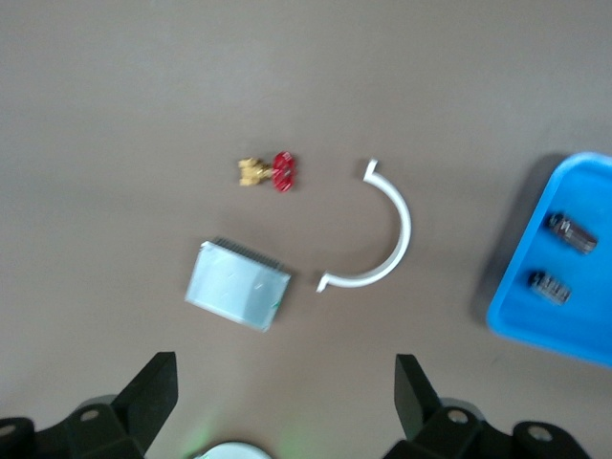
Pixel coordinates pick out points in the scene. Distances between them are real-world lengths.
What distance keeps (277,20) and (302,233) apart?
281 mm

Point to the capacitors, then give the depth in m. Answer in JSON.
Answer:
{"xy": [550, 286], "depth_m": 0.495}

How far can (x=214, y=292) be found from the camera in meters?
0.540

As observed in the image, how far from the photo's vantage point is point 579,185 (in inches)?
19.01

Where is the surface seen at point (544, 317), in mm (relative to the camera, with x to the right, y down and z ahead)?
(346, 124, 540)

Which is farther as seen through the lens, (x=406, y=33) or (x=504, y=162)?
(x=504, y=162)

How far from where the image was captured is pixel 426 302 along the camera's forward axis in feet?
1.817

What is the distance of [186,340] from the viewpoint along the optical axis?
0.614 m

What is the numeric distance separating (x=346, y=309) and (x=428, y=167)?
9.47 inches

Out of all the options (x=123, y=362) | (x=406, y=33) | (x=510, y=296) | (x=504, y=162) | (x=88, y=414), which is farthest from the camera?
(x=123, y=362)

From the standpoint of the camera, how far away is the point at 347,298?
56.4 cm

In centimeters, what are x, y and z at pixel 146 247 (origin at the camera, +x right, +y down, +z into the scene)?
(-25.1, 2.1, 57.1)

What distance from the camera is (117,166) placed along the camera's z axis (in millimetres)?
538

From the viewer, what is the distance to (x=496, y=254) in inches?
20.57

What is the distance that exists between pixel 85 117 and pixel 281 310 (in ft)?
1.312

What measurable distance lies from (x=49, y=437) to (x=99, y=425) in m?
0.016

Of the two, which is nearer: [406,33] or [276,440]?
[406,33]

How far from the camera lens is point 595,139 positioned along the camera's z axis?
467 mm
